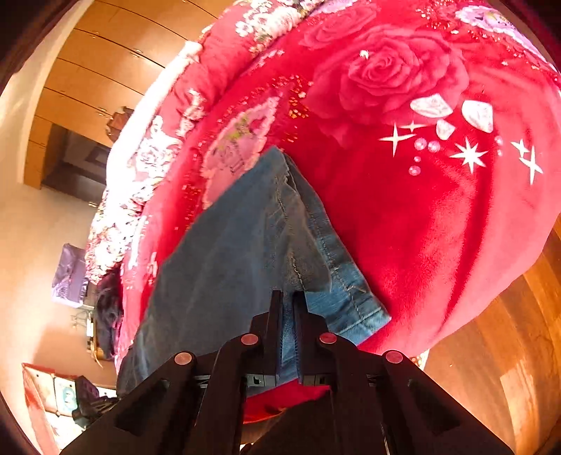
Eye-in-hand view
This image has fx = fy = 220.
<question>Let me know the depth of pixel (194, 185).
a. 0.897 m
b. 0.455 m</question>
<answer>b.</answer>
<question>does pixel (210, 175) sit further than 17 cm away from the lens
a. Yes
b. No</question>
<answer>a.</answer>
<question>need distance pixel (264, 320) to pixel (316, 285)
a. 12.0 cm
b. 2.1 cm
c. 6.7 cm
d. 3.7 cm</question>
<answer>c.</answer>
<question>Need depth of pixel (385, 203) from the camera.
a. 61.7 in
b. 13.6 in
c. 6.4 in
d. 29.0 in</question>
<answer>c.</answer>
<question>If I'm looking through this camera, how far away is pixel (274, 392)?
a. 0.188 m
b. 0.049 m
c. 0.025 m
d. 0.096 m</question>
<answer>a.</answer>
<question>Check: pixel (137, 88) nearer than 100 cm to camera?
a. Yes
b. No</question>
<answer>b.</answer>
